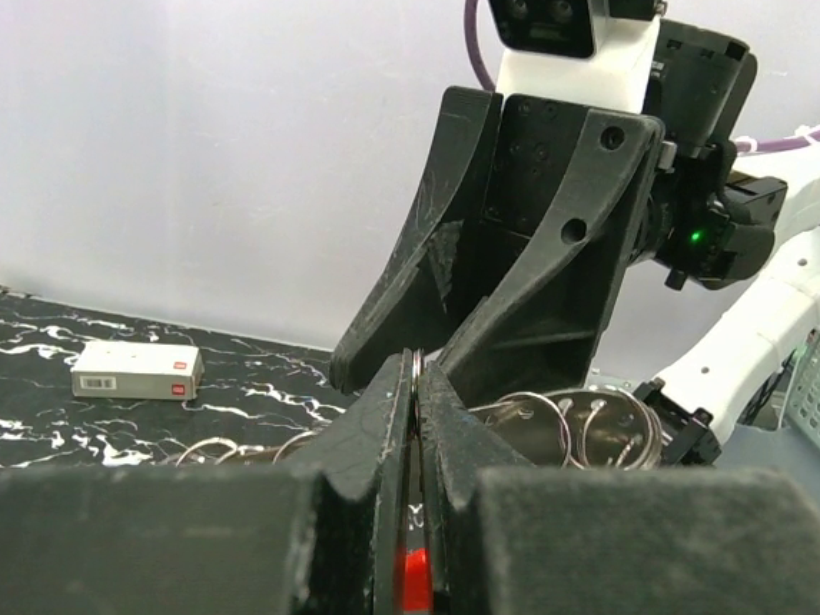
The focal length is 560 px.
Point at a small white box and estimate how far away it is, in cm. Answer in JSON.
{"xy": [110, 369], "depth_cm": 55.0}
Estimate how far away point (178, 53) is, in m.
0.613
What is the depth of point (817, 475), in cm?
67.1
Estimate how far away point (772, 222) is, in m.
0.299
